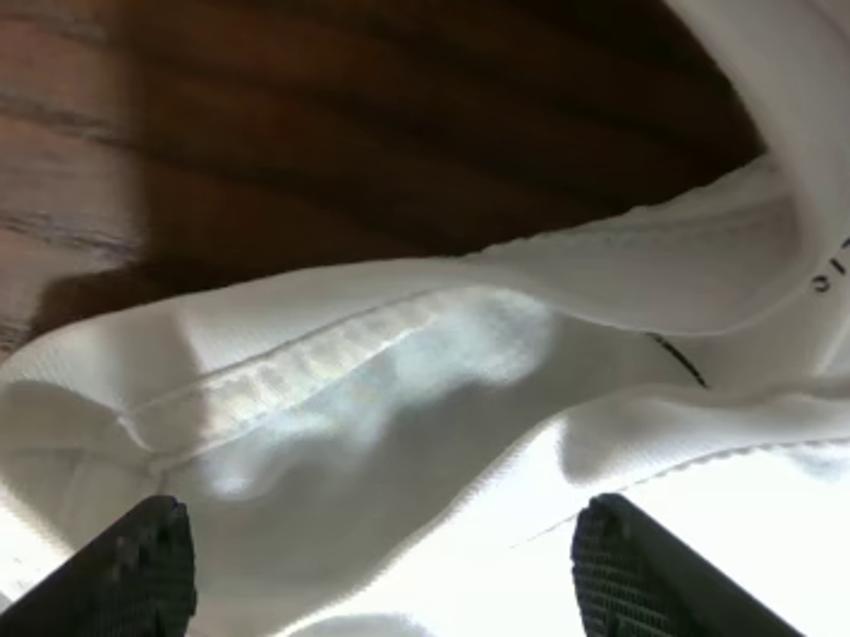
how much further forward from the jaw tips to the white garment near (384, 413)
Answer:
About 0.018 m.
